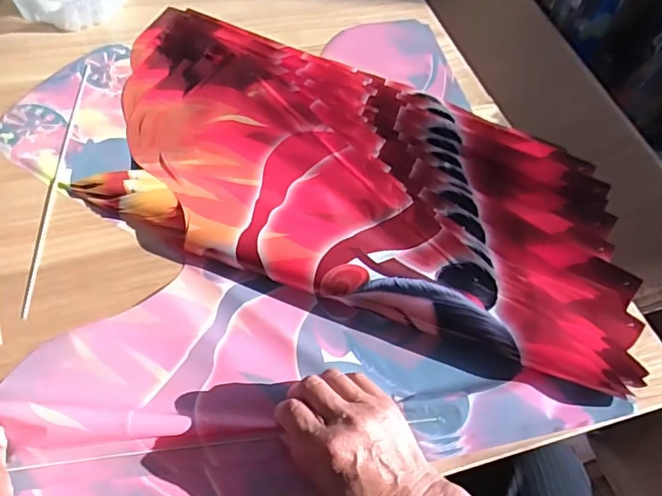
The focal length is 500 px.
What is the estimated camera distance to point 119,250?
45.4cm

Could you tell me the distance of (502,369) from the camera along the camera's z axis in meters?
0.434

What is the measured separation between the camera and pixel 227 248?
443mm

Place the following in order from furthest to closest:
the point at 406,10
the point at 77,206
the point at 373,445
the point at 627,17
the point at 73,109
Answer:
the point at 627,17 → the point at 406,10 → the point at 73,109 → the point at 77,206 → the point at 373,445

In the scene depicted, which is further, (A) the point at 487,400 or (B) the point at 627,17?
(B) the point at 627,17

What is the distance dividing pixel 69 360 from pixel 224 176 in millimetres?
230

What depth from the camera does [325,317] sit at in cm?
44.9

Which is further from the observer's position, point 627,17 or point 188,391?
point 627,17

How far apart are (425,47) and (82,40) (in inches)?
17.18

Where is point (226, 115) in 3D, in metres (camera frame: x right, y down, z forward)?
(-0.116, -0.145, 0.553)

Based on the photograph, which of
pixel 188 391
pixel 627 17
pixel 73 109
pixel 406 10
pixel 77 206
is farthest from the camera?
pixel 627 17

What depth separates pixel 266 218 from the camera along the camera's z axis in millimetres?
467

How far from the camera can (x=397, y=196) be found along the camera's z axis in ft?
1.620

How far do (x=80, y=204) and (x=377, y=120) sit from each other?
0.323 meters

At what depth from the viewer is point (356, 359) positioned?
0.428 meters

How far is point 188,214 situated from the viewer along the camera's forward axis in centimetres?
45.6

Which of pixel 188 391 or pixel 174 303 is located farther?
pixel 174 303

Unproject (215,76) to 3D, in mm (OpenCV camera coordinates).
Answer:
(-134, -197, 580)

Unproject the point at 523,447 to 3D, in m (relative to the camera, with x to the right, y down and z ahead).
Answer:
(0.155, 0.163, 0.410)

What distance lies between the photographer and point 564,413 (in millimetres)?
428

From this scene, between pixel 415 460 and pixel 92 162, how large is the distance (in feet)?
1.383

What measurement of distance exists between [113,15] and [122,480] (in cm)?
57.2

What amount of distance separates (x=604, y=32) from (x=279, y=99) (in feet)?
1.714
